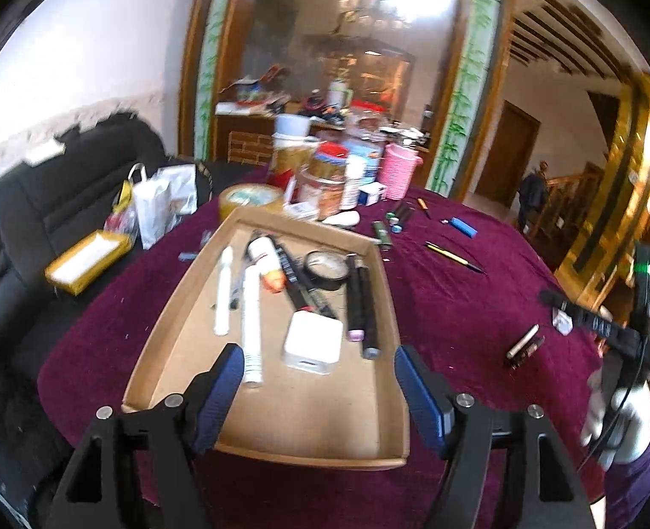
Figure out the depth difference between the spot at pixel (x=517, y=295) and the closer spot at pixel (x=172, y=475)
Tell me briefly.

Depth difference is 37.2 cm.

From the camera, how far is the spot at pixel (x=287, y=242)? Tell me briefly.

37.2 cm.

Kindly provide the distance between the spot at pixel (x=471, y=355) and the spot at pixel (x=539, y=248). Tell me briefly.

I get 321.8 cm.

Report the depth value at the spot at pixel (x=471, y=355). Tell me briefly.

Somewhere near 27.5 cm.

What's the z-distance of the spot at pixel (x=161, y=212) from the camera? Tell me briefly.

It's about 77.7 cm away.

